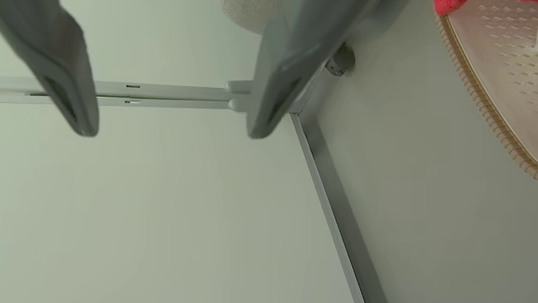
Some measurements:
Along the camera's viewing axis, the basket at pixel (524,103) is 41 centimeters out.
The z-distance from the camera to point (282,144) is 91 centimeters.
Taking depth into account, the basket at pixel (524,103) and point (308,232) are 45 centimeters apart.
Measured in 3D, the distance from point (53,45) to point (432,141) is 68 centimeters.
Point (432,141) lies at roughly 67 centimeters from the camera.
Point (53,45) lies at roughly 7 centimeters from the camera.
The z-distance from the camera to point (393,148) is 75 centimeters.
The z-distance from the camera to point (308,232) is 78 centimeters.
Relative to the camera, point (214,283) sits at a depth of 66 centimeters.
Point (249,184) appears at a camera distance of 81 centimeters.
